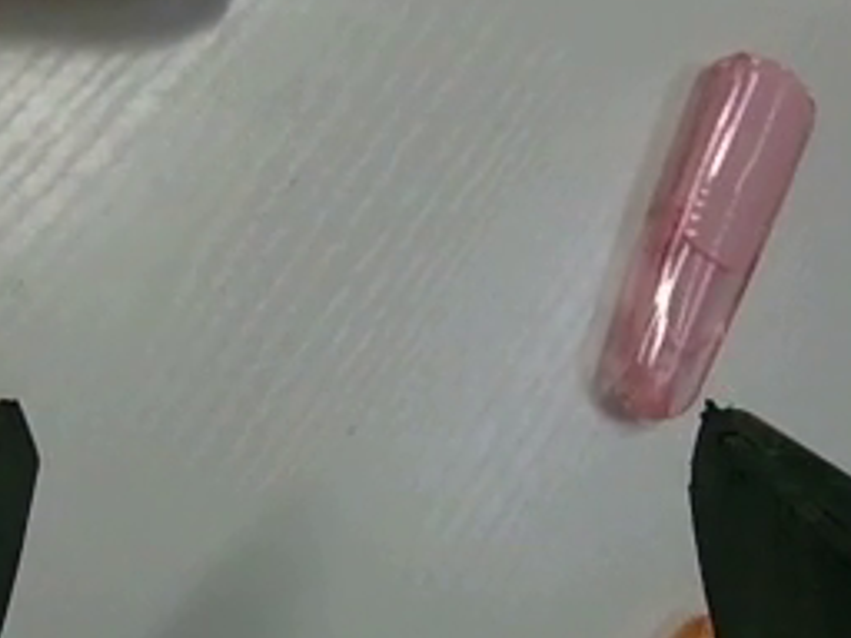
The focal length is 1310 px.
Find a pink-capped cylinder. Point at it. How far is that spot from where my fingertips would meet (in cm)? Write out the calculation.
Where the fingertips would meet: at (348, 443), depth ≈ 14.9 cm
Pink-capped cylinder: at (746, 127), depth ≈ 28.8 cm
Forward = object depth - fingertip depth = 28.8 - 14.9 = 13.9 cm
Right of the fingertips ≈ 8.2 cm
Down from the fingertips ≈ -5.2 cm
Total distance = √(forward² + right² + down²) = √(13.9² + 8.2² + (-5.2)²) = 17.0 cm
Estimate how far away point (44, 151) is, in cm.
23.8
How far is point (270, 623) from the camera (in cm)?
24.9
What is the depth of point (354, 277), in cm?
26.0
